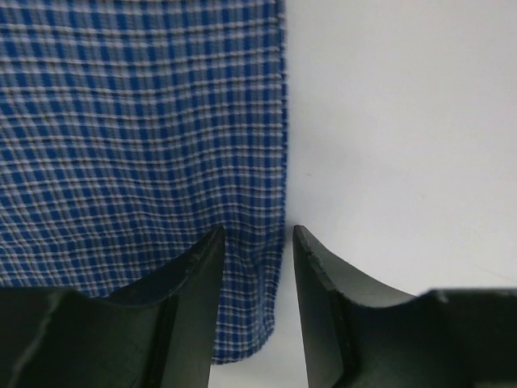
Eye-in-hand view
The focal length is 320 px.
**Work out how far left or right the plaid at [144, 132] is from the claw.
Options: 45 mm left | 45 mm right**
45 mm left

**how far do I still have to push forward to be even with the plaid at [144, 132]
Options: 33 mm | 57 mm | 19 mm**
19 mm

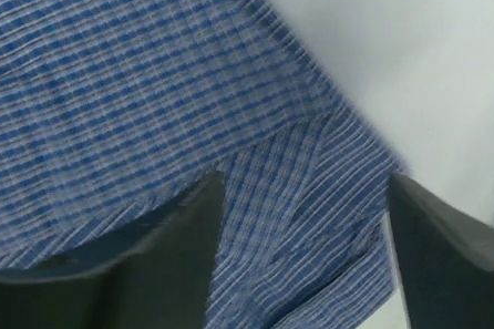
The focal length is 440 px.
**Work out how far left or right the plaid at [122, 65] is from the claw.
Options: 84 mm right | 84 mm left**
84 mm left

**how far do I still have to push forward to be even with the plaid at [122, 65]
Options: 36 mm | 67 mm**
67 mm

